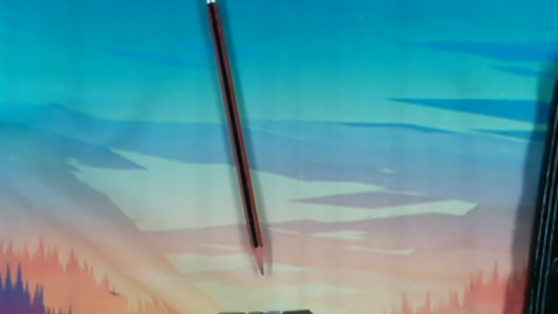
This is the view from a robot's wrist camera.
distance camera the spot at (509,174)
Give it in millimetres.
It's roughly 376 mm from the lens.

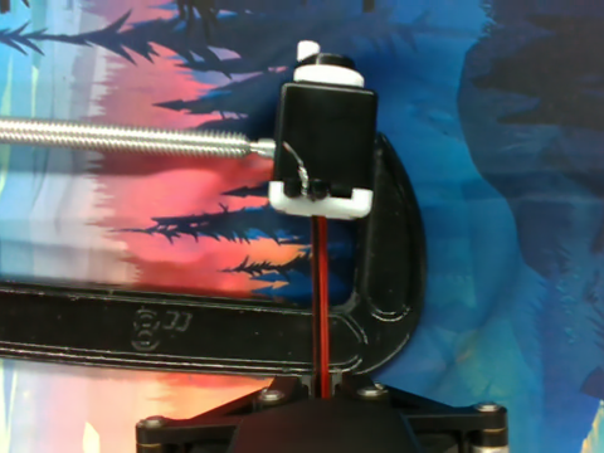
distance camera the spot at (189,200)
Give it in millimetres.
It's roughly 327 mm from the lens.

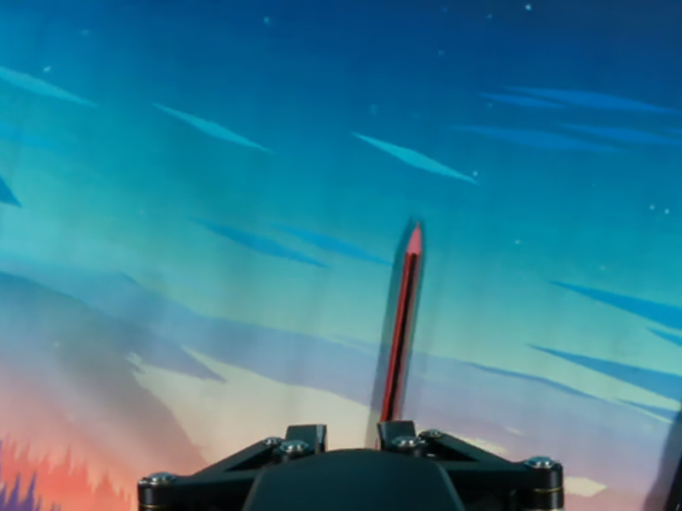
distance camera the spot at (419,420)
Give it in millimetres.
It's roughly 323 mm from the lens.

